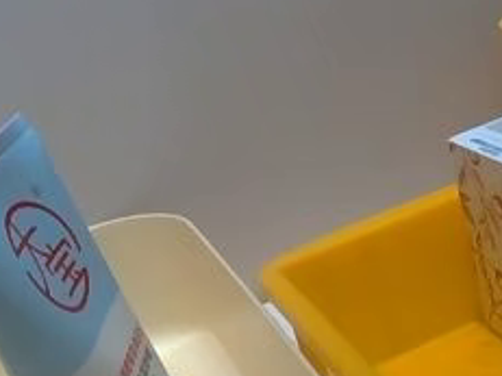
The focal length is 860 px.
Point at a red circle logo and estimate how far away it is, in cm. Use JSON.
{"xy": [44, 244], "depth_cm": 26.1}
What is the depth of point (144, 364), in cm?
28.7
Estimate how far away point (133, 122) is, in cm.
45.9
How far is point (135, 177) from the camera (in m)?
0.47
